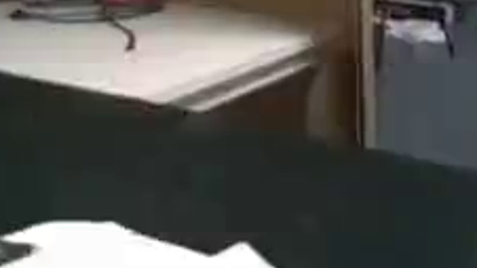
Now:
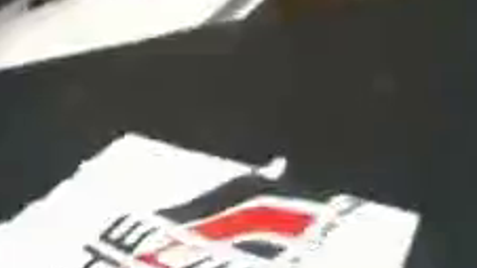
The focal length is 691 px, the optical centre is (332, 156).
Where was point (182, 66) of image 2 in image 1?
[137, 135]
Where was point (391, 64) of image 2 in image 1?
[317, 208]
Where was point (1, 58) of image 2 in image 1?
out of view
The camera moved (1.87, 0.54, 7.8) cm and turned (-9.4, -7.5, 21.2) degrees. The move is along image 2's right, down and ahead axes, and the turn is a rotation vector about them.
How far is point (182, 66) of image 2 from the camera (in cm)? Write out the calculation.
Match in image 1: (137, 135)
Lens distortion: small
Corrected for the turn = (137, 135) rotated by (9.4, 7.5, -21.2) degrees = (213, 80)
Parallax in x = 213 - 182 = 31 px
Pixels from centre = 213 - 332 = -119 px
Depth = (focal length × move right - pixels from centre × move ahead) / parallax = (691 × 1.87 - (-119) × 7.8) / 31 = (1292.17 - (-928.2)) / 31 = 2220.37 / 31 = 71.6 cm
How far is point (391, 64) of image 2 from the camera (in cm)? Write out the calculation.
Match in image 1: (317, 208)
Lens distortion: small
Corrected for the turn = (317, 208) rotated by (9.4, 7.5, -21.2) degrees = (405, 82)
Parallax in y = 82 - 64 = 18 px
Pixels from centre = 82 - 156 = -74 px
Depth = (focal length × move down - pixels from centre × move ahead) / parallax = (691 × 0.54 - (-74) × 7.8) / 18 = (373.14 - (-577.2)) / 18 = 950.34 / 18 = 52.8 cm
